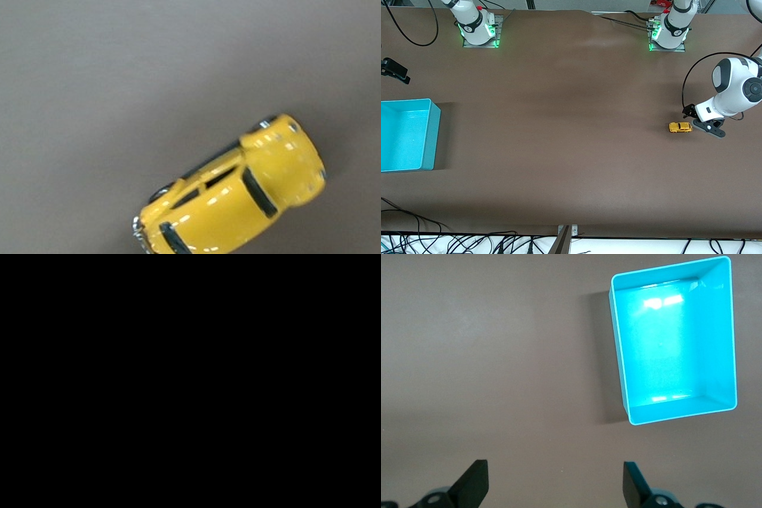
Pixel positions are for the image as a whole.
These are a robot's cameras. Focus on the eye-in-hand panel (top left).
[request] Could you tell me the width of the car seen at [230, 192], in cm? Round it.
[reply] 5 centimetres
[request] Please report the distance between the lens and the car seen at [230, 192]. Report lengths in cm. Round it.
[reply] 22 centimetres
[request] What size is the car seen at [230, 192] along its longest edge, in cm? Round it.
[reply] 11 centimetres
